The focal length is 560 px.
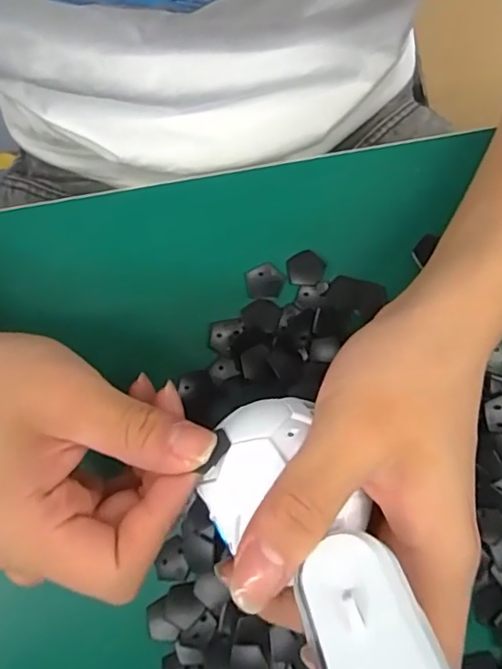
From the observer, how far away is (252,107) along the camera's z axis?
40.7 centimetres

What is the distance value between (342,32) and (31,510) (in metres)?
0.355

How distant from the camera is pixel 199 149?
0.408 m

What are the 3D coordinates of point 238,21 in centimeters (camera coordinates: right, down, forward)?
(-0.7, -18.6, 31.5)

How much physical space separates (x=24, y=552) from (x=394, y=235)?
217mm

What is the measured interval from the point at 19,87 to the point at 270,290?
23.0 cm

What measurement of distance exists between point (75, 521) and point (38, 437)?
31 mm

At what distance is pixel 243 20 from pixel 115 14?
0.081m

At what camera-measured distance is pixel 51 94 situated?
37.1 centimetres

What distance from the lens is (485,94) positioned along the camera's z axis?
85.2 centimetres

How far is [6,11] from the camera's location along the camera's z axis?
0.876 feet

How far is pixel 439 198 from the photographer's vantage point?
0.286m

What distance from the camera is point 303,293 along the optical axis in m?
0.287

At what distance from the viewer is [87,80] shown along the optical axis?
12.70 inches

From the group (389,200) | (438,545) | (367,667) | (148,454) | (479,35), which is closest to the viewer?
(367,667)

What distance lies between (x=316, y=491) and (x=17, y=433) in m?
0.101

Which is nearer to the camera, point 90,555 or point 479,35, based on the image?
point 90,555

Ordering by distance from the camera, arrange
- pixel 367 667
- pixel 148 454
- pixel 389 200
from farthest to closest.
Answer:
pixel 389 200 > pixel 148 454 > pixel 367 667

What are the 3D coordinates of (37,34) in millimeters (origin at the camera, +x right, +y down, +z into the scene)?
(-112, -158, 283)

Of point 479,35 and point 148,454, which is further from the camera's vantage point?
point 479,35

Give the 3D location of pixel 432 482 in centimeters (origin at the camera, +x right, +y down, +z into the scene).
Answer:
(5.6, 4.5, 17.7)

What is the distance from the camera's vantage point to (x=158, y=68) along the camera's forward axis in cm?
33.5

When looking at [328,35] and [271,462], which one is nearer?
[271,462]
